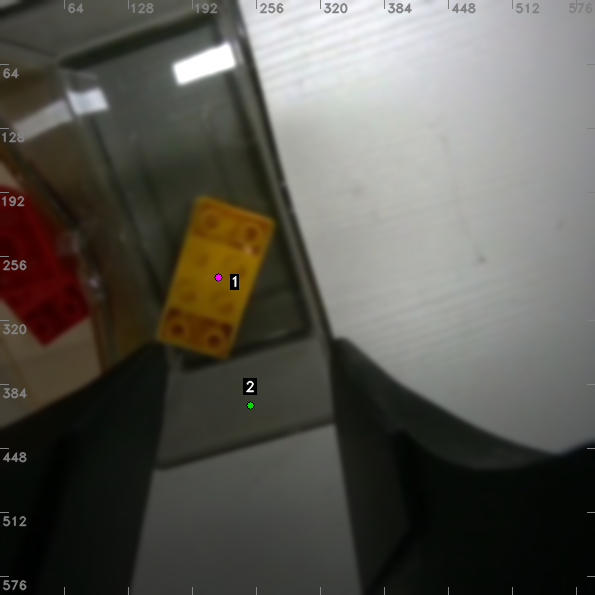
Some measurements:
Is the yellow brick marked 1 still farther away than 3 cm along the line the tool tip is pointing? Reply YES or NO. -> YES.
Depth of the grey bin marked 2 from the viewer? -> Around 21.1 cm.
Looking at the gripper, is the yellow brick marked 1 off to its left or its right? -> Left.
